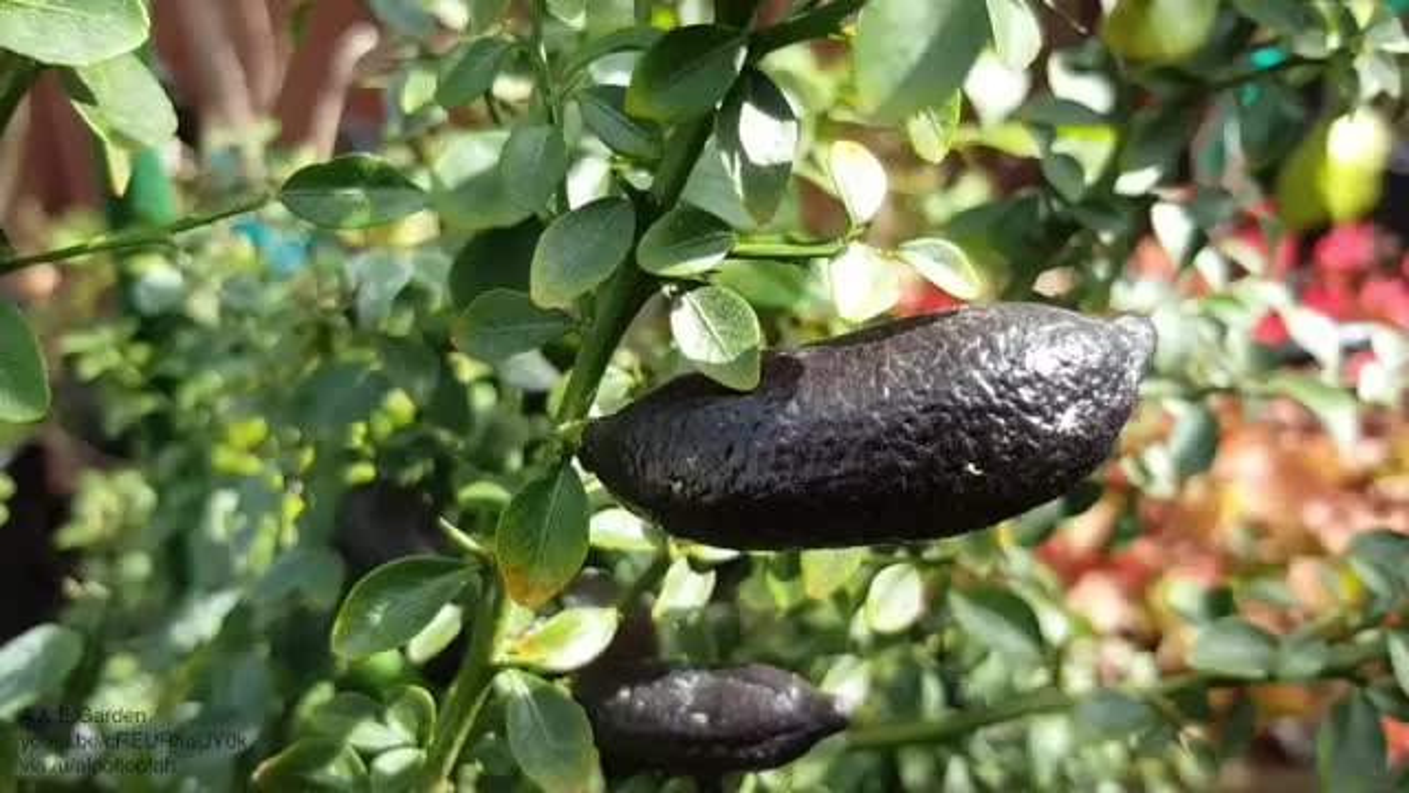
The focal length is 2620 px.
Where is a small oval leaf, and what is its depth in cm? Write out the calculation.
Position in the image: (351, 192)
Edge pixels: (280, 192), (426, 197)
Size in the image = sqrt((426 - 280)**2 + (197 - 192)**2) = 146 px
True size ~ 1.9 cm
Depth = focal length * true size / size in the image = 2620 * 1.9 / 146 = 34.1 cm
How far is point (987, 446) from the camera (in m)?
0.311
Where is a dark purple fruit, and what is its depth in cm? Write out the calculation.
Position in the image: (881, 432)
Edge pixels: (604, 481), (1137, 379)
Size in the image = sqrt((1137 - 604)**2 + (481 - 379)**2) = 543 px
True size ~ 6.5 cm
Depth = focal length * true size / size in the image = 2620 * 6.5 / 543 = 31.4 cm
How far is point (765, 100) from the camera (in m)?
0.308
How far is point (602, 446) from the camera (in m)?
0.328
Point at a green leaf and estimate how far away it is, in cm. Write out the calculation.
Position in the image: (758, 142)
Edge pixels: (751, 69), (762, 221)
Size in the image = sqrt((762 - 751)**2 + (221 - 69)**2) = 152 px
True size ~ 1.8 cm
Depth = focal length * true size / size in the image = 2620 * 1.8 / 152 = 31.0 cm
